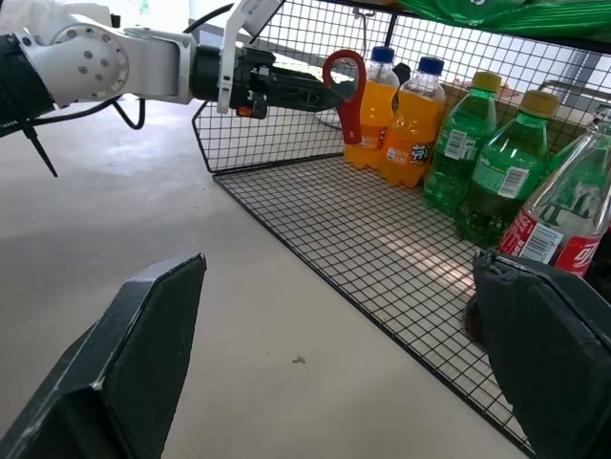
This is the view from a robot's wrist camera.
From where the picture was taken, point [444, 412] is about 23.5cm away.
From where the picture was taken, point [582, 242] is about 23.8cm away.
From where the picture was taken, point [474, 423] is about 23.2cm away.
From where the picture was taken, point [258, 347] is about 25.7cm away.
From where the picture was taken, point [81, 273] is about 29.2cm away.
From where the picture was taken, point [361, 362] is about 25.9cm away.
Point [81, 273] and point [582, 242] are 35.4cm apart.
